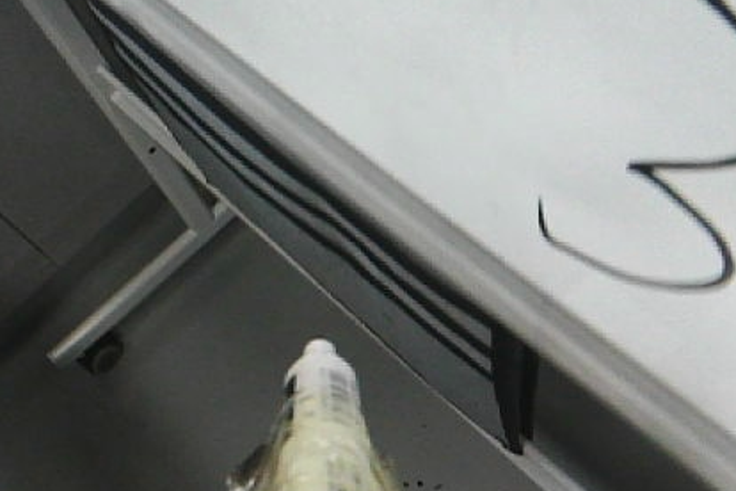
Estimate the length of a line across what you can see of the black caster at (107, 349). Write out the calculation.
True span ≈ 6.6 cm
Edges: (87, 370), (120, 337)
Span in pixels = √((120 − 87)² + (370 − 337)²) = 47 px
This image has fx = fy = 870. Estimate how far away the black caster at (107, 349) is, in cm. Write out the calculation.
Depth = focal length × true span / span in pixels = 870 × 6.6 / 47 = 122.2 cm
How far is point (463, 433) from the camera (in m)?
1.122
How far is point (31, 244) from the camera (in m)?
1.146
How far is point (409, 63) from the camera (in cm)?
28.7
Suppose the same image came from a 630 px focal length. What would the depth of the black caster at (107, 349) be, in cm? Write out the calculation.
Depth = focal length × true span / span in pixels = 630 × 6.6 / 47 = 88.5 cm
